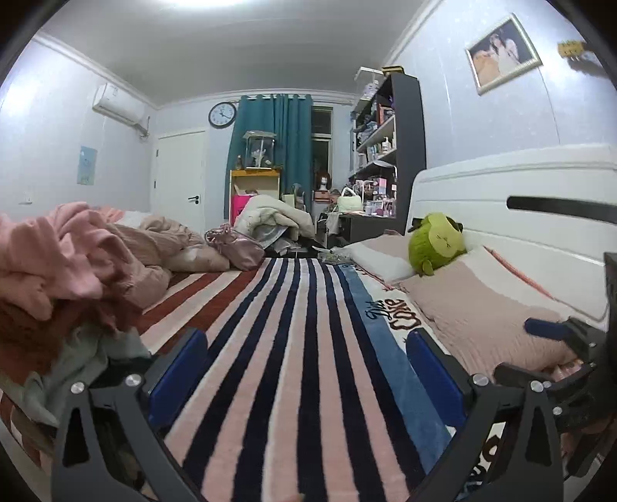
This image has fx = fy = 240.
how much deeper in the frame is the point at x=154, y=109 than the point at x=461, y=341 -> Approx. 223 cm
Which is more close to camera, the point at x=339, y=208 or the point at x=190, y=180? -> The point at x=339, y=208
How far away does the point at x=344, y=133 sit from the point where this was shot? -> Approx. 306 cm
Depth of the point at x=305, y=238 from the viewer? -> Approx. 219 cm
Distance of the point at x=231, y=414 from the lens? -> Approx. 29 cm
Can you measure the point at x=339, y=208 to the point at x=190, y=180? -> Approx. 229 cm
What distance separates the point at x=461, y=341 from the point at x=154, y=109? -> Approx. 442 cm
